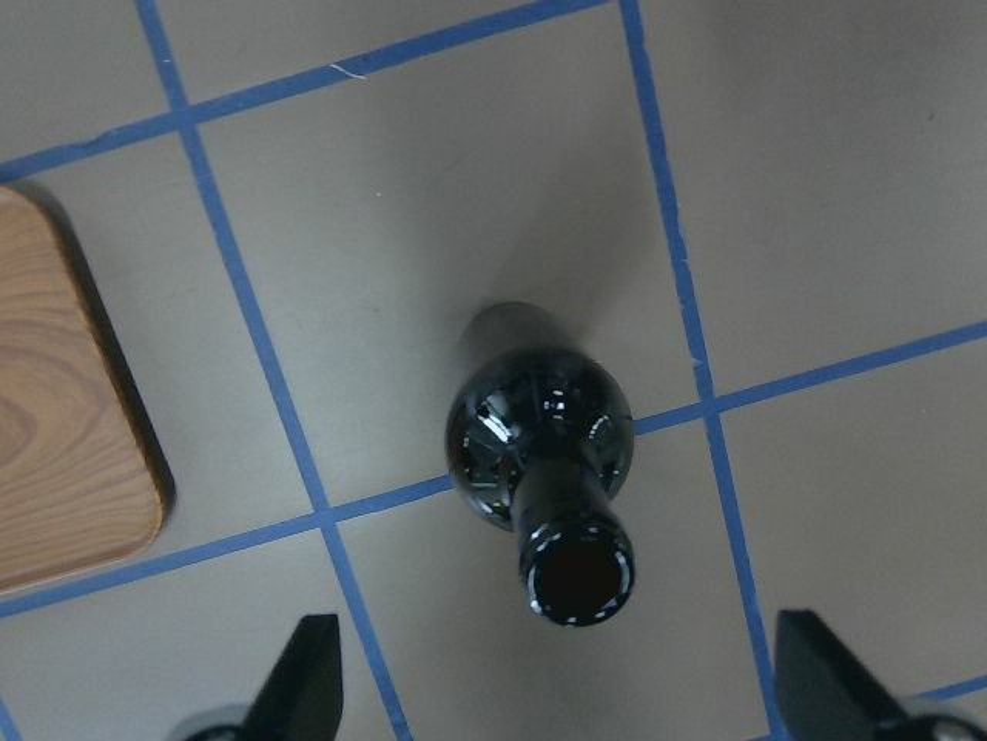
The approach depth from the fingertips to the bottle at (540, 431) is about 8.8cm.
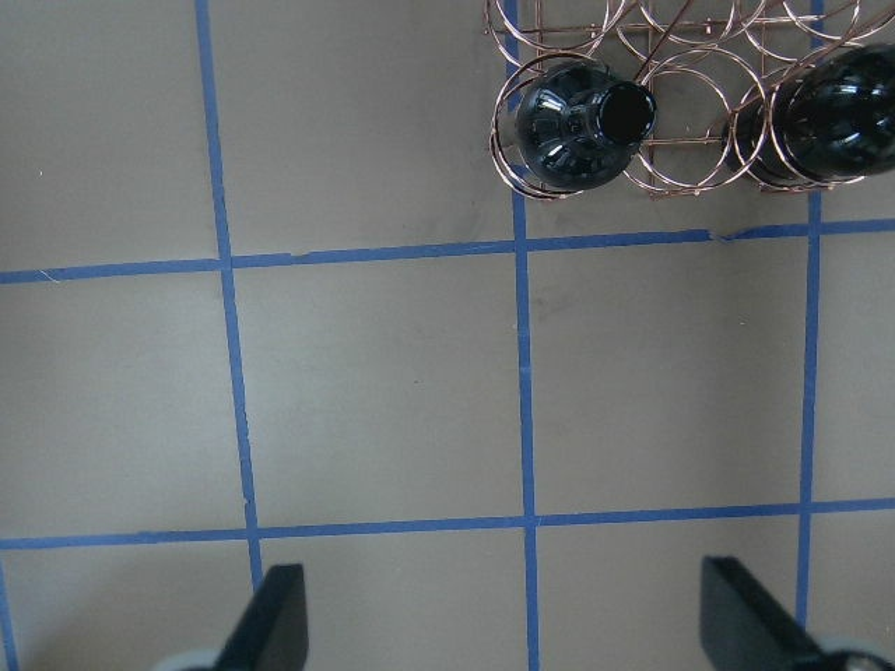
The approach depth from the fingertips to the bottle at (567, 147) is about 20.6cm.
